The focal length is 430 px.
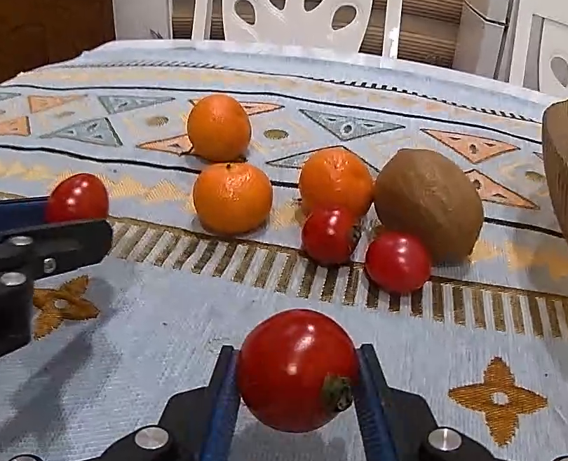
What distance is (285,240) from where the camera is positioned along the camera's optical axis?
0.225 meters

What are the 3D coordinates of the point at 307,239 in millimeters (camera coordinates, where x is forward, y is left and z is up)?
(206, -11, -4)

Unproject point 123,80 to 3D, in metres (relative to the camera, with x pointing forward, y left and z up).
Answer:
(0.415, 0.169, 0.159)

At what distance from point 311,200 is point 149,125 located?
0.579 feet

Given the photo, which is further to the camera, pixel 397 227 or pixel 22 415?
pixel 397 227

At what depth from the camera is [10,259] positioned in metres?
0.103

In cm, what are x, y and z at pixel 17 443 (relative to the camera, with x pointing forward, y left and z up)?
(12.6, 10.2, -7.9)

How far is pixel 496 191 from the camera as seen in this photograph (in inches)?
10.64

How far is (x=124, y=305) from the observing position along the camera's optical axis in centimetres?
18.6

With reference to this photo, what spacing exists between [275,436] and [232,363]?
4.9 cm

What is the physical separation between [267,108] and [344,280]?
198 mm

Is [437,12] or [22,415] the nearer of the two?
[22,415]

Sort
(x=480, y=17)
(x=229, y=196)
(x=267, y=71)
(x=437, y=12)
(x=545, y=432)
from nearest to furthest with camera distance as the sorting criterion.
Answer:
1. (x=545, y=432)
2. (x=229, y=196)
3. (x=267, y=71)
4. (x=480, y=17)
5. (x=437, y=12)

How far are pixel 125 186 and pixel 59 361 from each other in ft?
0.431

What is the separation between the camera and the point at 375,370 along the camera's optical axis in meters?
0.101

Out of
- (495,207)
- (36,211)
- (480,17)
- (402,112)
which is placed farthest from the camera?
(480,17)

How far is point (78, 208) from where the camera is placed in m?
0.157

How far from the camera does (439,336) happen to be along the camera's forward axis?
0.581 ft

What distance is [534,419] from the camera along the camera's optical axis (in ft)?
0.464

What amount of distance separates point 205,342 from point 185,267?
47mm

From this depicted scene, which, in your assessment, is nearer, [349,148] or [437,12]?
[349,148]

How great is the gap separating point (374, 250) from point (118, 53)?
50.7cm

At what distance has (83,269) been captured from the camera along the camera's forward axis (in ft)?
0.667
